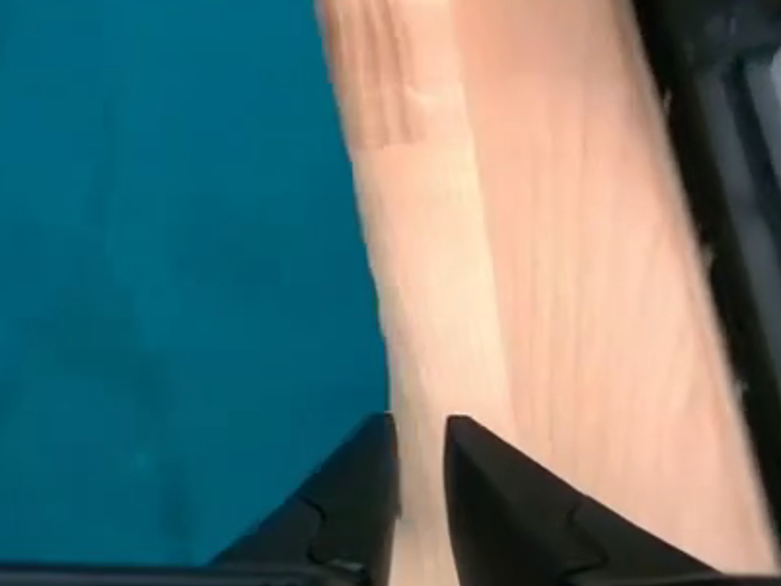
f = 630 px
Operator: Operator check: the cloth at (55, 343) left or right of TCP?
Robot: left
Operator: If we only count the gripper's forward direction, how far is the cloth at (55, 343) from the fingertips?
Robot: 0.049 meters more.
